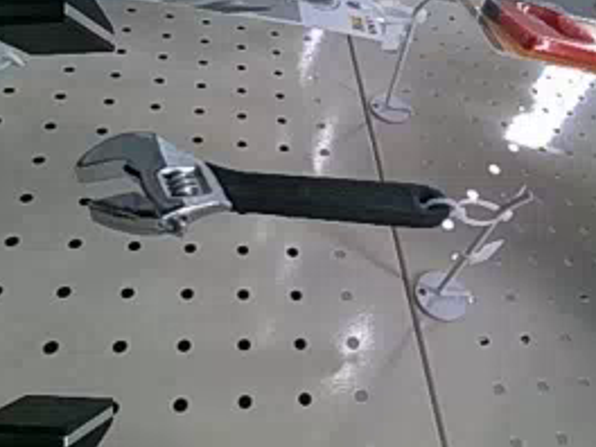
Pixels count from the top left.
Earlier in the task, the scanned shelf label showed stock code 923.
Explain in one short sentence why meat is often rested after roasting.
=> Resting lets the juices settle back through the meat so that less runs out when it is cut.
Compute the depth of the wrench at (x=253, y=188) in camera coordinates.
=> Roughly 0.193 metres.
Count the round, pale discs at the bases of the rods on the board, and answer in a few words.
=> Two discs
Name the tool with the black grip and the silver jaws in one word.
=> Wrench
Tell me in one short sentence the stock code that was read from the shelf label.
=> The stock code on the shelf label was 923.
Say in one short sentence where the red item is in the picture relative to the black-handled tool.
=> The red item is above and to the right of the black-handled tool.
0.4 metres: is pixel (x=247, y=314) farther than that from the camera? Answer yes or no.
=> No.
